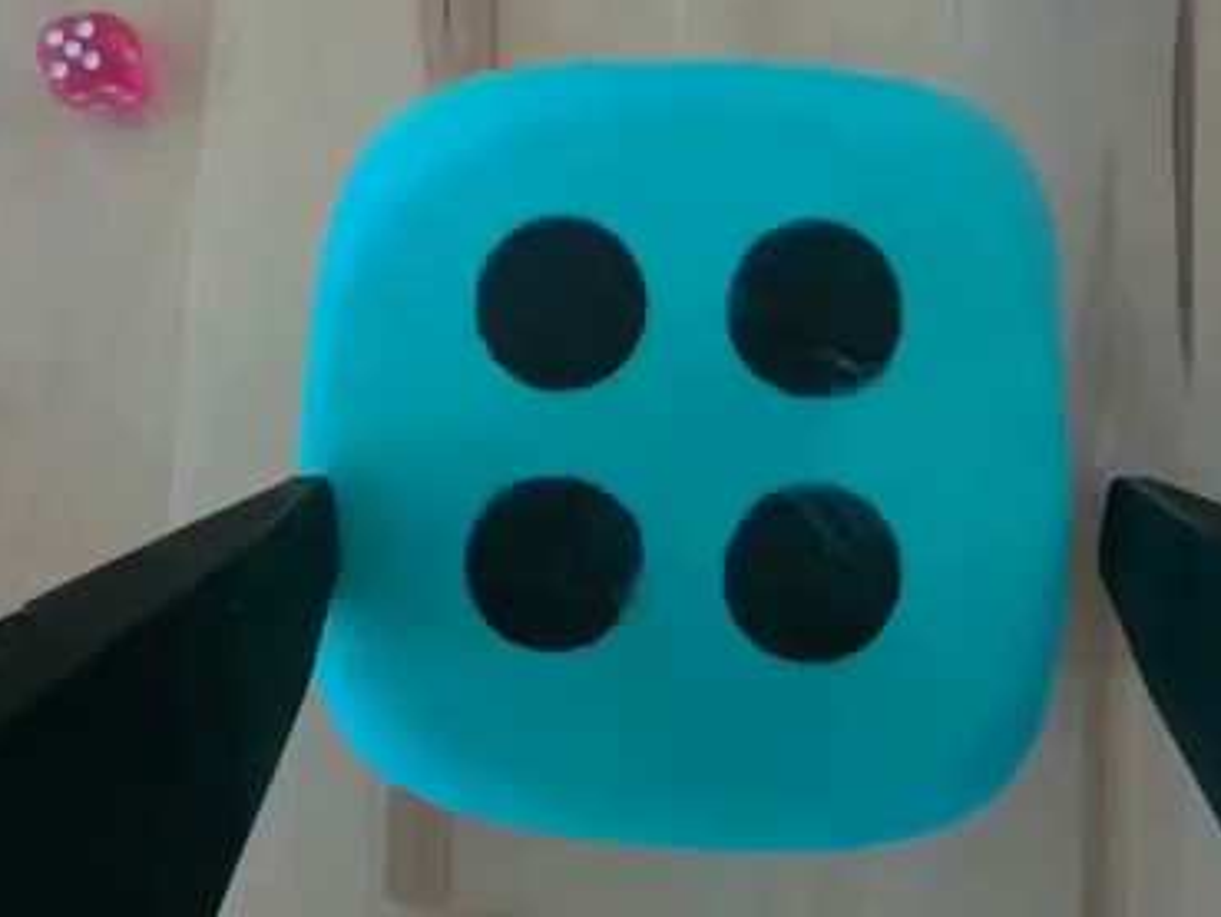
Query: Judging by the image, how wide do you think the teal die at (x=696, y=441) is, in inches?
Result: 3.0
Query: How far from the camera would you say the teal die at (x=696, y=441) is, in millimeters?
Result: 107
